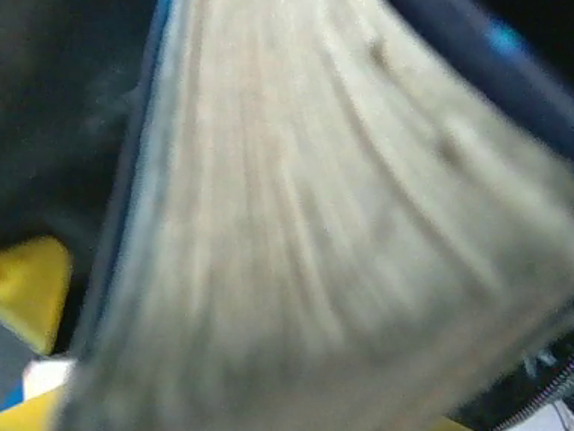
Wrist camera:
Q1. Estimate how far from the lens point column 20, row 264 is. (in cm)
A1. 20.0cm.

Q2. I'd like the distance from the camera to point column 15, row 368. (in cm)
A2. 21.0cm.

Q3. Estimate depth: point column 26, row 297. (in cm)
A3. 20.1cm.

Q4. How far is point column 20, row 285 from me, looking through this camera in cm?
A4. 19.8cm.

